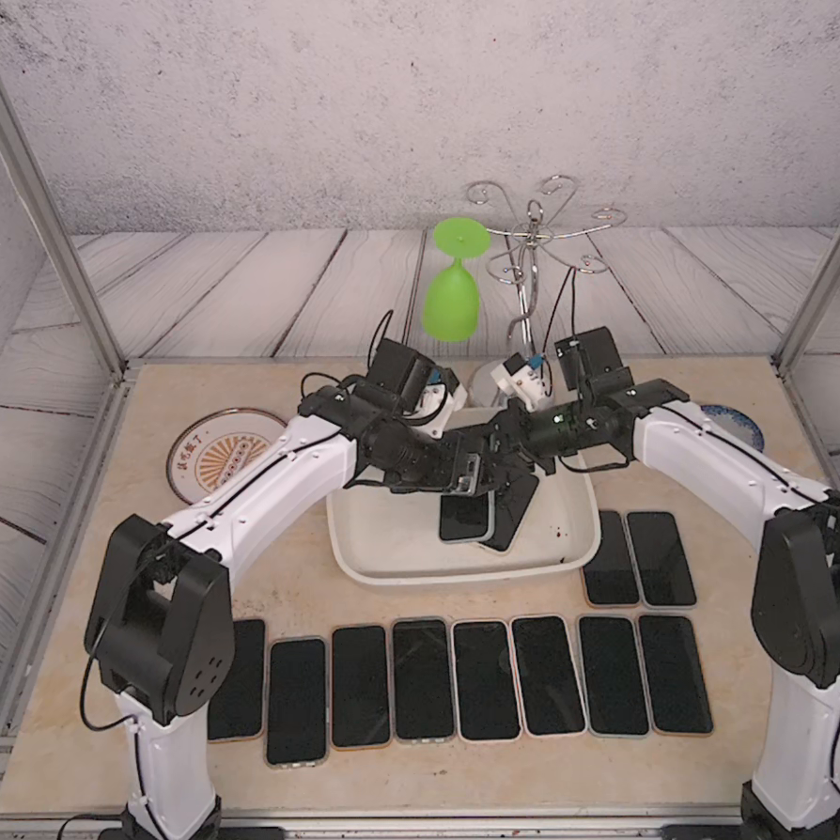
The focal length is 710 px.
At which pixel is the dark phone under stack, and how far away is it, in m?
(610, 578), 0.966 m
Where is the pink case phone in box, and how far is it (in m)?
(656, 536), 1.006 m
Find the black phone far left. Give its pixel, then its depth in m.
(297, 678), 0.878 m
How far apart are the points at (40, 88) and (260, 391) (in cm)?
53.1
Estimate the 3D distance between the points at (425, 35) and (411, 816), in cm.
92.0
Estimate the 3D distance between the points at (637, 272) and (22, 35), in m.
0.915
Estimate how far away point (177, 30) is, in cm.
86.6
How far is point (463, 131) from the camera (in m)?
0.969
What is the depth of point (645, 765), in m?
0.817
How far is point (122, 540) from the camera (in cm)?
50.2
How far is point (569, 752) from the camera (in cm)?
82.8
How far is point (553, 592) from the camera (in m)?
0.952
